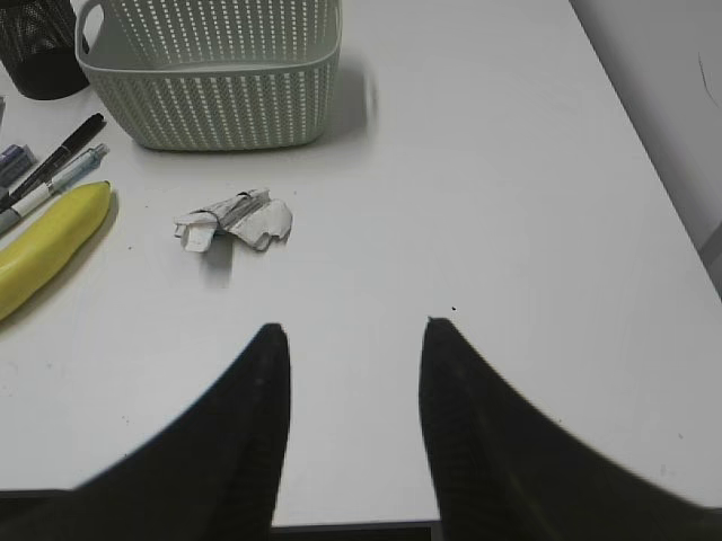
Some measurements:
How far must the end effector move forward until its tips are level with the paper seen at x=234, y=220?
Answer:
29.5 cm
Q: lateral offset of the paper seen at x=234, y=220 from the end effector's fingertips.
Answer:
left by 8.8 cm
